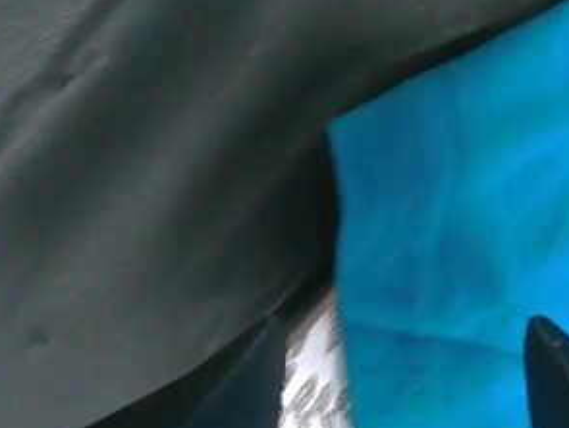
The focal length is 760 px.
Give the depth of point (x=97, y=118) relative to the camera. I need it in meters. 0.150 meters
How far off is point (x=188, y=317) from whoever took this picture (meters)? 0.160 meters
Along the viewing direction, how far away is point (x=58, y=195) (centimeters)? 15.3 centimeters
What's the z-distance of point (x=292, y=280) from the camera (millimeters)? 159 millimeters
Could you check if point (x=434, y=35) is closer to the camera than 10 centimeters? No
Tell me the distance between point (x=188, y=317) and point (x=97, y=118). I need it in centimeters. 4.3 centimeters
